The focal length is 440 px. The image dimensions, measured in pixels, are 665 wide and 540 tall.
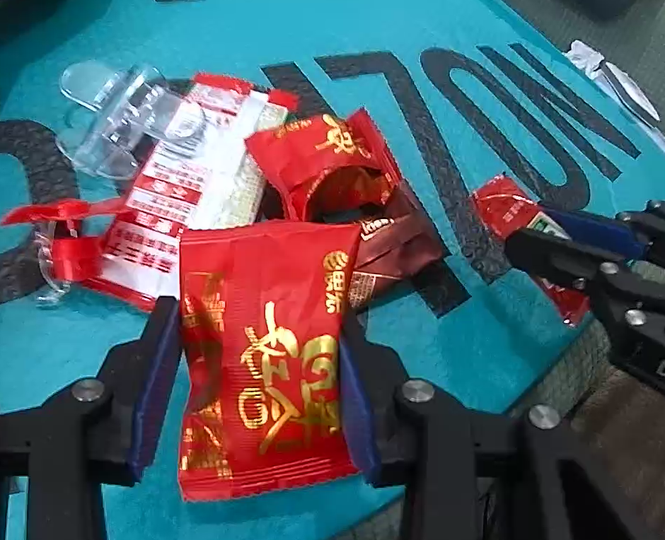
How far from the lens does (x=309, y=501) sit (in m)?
0.138

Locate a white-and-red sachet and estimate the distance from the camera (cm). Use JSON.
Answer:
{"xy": [191, 174], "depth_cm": 17.5}

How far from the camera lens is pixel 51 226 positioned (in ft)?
0.447

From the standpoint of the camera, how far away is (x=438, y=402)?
8.4 cm

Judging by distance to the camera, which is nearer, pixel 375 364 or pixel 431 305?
pixel 375 364

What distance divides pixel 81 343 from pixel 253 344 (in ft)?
0.251

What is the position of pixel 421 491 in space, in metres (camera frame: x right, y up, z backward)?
(0.016, -0.036, -0.063)

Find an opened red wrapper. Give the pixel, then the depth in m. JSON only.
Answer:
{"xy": [311, 167], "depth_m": 0.176}

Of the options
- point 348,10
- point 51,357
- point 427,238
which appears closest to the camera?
point 51,357

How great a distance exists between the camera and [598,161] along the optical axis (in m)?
0.313

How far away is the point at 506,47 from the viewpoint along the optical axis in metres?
0.372

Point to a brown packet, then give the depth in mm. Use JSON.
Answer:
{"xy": [400, 245], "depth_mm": 187}

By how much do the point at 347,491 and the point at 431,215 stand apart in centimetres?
14.0

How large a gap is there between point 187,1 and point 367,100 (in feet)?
0.491

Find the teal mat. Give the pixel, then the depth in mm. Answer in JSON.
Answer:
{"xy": [339, 33], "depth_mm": 284}

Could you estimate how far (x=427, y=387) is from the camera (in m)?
0.088

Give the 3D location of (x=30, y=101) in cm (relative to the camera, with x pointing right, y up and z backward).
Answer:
(-15.4, 8.3, -17.2)

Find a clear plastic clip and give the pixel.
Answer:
[120,118]

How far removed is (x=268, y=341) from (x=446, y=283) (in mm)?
121

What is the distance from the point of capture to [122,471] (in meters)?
0.067

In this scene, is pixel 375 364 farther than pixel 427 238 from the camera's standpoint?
No

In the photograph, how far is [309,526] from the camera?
133 mm
